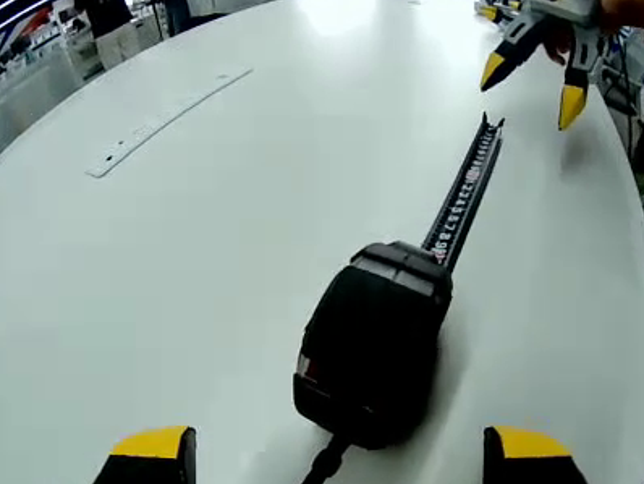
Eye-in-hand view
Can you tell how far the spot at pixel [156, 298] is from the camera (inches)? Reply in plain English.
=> The camera is separated from the spot at pixel [156, 298] by 8.8 inches.
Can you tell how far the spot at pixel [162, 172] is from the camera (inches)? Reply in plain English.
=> The camera is separated from the spot at pixel [162, 172] by 12.9 inches.
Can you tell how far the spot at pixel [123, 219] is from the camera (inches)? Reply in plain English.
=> The camera is separated from the spot at pixel [123, 219] by 11.3 inches.
